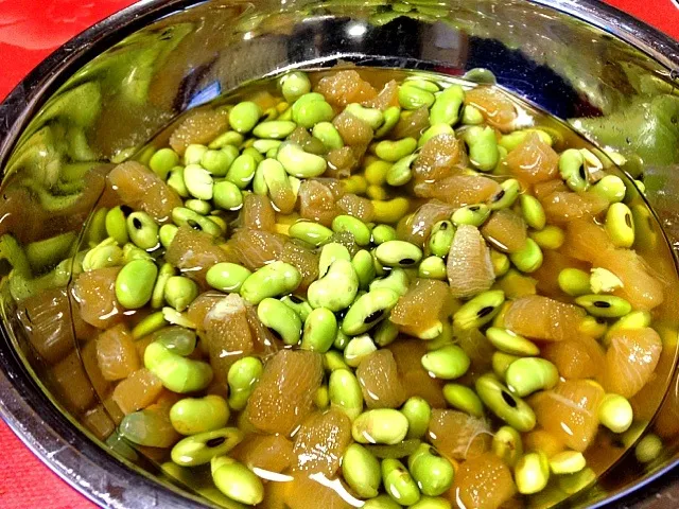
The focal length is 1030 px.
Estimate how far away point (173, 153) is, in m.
0.290
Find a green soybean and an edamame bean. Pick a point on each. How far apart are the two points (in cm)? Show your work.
Green soybean: at (205, 446), depth ~ 22.4 cm
Edamame bean: at (176, 369), depth ~ 23.2 cm
Gap in the image plane ~ 1.8 cm
Depth gap = 23.2 - 22.4 = 0.8 cm
Total distance = sqrt(gap in the image plane**2 + depth gap**2) = sqrt(1.8**2 + 0.8**2) = 2.0 cm
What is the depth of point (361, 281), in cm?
25.2
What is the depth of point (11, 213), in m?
0.250
